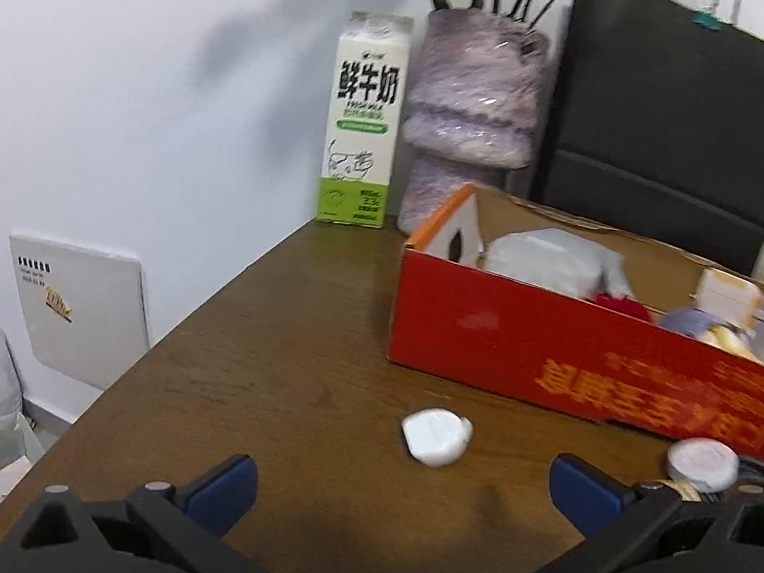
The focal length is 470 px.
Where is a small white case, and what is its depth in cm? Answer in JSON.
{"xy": [437, 435], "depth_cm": 20.9}
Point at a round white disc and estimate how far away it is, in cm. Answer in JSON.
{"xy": [702, 463], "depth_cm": 21.1}
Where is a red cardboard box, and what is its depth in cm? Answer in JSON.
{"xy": [596, 363], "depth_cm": 23.2}
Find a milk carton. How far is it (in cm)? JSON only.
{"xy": [360, 127], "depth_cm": 43.2}
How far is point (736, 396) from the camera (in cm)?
21.3
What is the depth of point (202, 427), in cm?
20.4
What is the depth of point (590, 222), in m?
0.410
